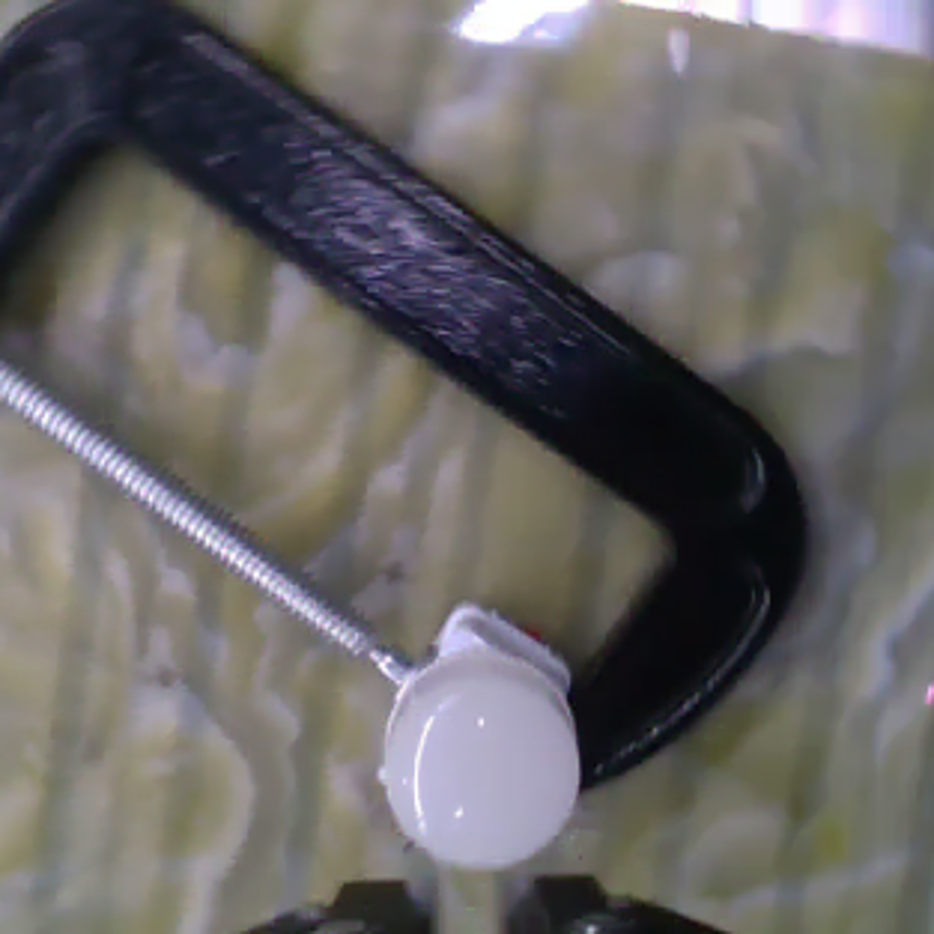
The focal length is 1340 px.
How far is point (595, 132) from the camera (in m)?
0.417
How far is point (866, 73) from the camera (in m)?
0.415
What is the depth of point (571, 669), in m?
0.429
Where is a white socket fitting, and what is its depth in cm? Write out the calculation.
Pixel: (481, 744)
Edges: (393, 702), (575, 793)
Apparent size = √((575 − 393)² + (793 − 702)²) = 203 px
Physical size ≈ 5.0 cm
Distance from the camera = focal length × physical size / apparent size = 1340 × 5.0 / 203 = 33.0 cm
